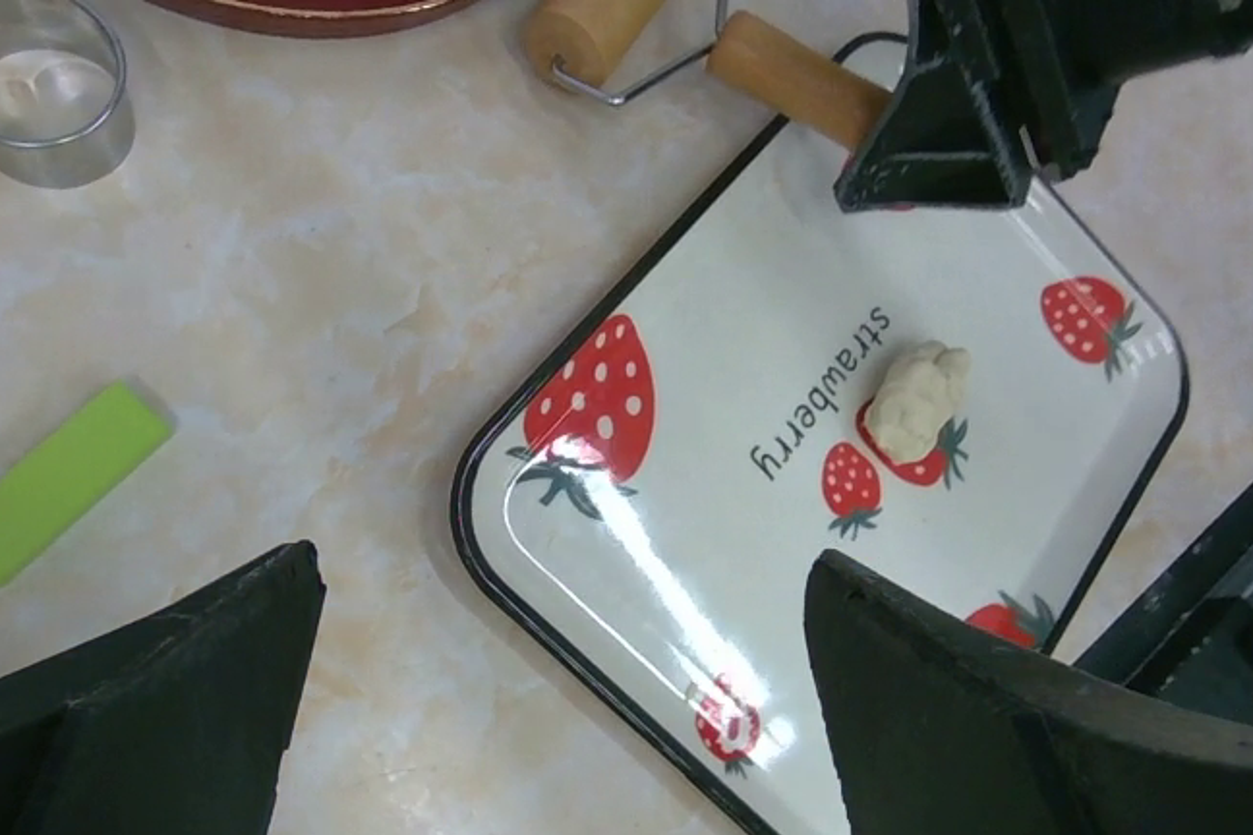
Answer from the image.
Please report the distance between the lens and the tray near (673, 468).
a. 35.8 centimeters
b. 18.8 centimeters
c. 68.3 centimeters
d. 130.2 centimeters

a

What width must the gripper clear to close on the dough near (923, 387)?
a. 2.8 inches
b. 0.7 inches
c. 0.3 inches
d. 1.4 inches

d

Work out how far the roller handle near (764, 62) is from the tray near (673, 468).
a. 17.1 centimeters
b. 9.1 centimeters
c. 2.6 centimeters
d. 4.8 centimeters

a

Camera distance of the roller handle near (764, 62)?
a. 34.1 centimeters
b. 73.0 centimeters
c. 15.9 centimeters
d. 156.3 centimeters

a

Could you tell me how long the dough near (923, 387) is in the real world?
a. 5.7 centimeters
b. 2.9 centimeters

a

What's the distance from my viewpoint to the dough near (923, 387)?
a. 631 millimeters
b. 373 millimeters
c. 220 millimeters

b

